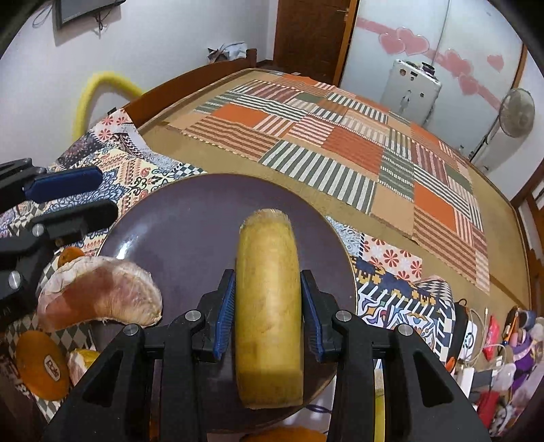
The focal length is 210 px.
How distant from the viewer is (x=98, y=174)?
10.3 cm

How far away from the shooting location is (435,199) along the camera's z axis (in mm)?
485

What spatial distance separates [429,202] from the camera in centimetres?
47.6

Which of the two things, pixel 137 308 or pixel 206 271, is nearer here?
pixel 137 308

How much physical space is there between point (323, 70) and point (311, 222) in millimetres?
2496

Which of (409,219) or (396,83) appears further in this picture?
(396,83)

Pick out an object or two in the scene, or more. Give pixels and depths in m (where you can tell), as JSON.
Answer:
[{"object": "sticker", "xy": [52, 368]}, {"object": "round dark purple plate", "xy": [177, 231], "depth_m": 0.159}]

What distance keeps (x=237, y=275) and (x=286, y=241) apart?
32 millimetres

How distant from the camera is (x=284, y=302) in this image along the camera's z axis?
9.2cm

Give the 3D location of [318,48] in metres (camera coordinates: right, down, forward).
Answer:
(0.575, -1.950, 1.639)

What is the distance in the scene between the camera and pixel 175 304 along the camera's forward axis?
0.128 metres

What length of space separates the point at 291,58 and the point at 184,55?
4.645ft

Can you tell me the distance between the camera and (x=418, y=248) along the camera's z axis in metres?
0.391

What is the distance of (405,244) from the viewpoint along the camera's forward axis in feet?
1.295

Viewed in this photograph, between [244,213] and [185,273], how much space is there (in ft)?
0.214

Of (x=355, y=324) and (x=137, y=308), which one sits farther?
(x=137, y=308)

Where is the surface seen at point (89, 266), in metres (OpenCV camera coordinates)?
(-0.116, 0.026, 0.100)

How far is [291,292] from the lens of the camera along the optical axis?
3.82 inches
